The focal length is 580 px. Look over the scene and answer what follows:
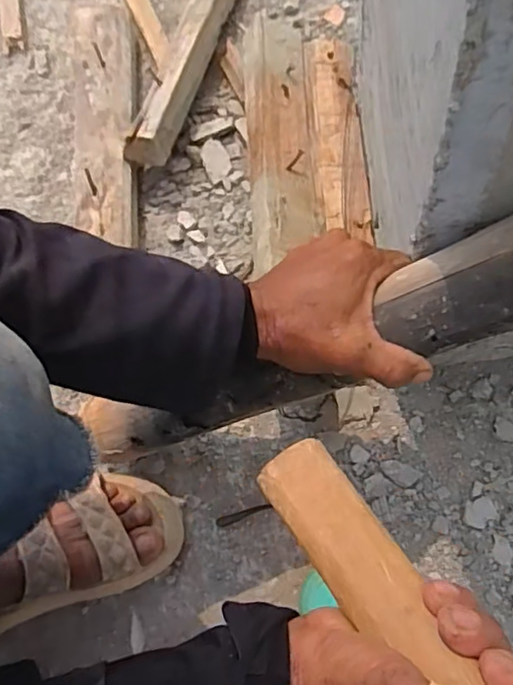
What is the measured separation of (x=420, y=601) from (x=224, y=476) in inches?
13.48

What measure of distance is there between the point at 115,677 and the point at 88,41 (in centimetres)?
67.3

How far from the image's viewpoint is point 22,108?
794 mm

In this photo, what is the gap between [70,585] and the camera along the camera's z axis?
1.665ft

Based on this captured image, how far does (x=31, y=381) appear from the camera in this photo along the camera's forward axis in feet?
0.841

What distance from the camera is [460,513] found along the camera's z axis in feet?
1.663

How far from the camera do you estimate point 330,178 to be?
60.4 cm

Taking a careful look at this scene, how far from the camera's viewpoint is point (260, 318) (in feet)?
1.250

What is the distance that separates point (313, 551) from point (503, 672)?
4.19 inches

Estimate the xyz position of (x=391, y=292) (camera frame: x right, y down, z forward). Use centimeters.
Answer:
(8.8, -2.6, 37.7)

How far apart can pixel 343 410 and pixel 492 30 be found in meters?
0.360

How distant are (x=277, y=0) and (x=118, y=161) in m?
0.290

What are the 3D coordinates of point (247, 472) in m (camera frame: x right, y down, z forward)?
(-0.007, 0.134, 0.564)

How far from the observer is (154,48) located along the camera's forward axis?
0.778 metres

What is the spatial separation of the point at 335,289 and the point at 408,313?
0.158 ft

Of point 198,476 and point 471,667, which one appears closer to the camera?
point 471,667

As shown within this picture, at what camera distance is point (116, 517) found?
20.65 inches

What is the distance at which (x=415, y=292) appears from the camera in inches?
14.38

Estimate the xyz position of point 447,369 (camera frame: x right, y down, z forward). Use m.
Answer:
(0.191, 0.032, 0.564)
